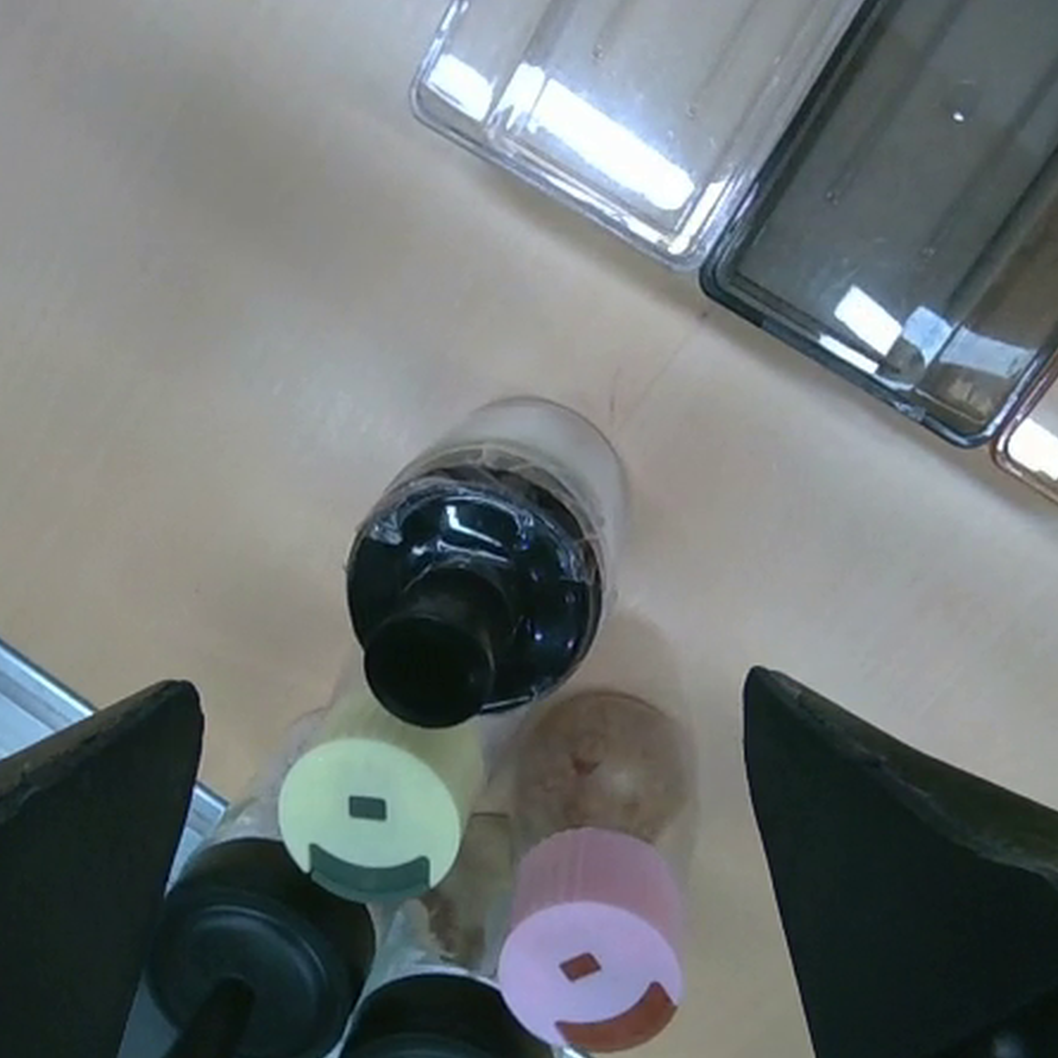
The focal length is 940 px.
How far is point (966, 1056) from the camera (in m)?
0.08
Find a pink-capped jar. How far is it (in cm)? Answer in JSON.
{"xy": [605, 804], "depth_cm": 33.4}
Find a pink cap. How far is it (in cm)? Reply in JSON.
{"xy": [588, 973], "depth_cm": 23.2}
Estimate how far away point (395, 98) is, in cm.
27.8
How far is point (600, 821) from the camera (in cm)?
33.4
